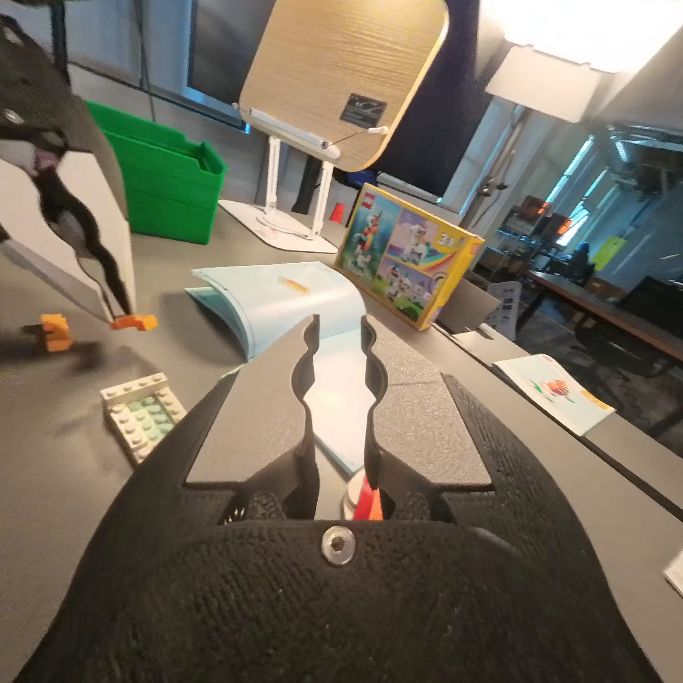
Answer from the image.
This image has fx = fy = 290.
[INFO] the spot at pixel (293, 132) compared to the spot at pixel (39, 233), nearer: the spot at pixel (39, 233)
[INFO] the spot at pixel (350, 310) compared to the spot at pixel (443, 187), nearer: the spot at pixel (350, 310)
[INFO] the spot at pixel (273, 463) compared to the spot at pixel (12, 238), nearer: the spot at pixel (273, 463)
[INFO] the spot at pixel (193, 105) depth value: 220.7 cm
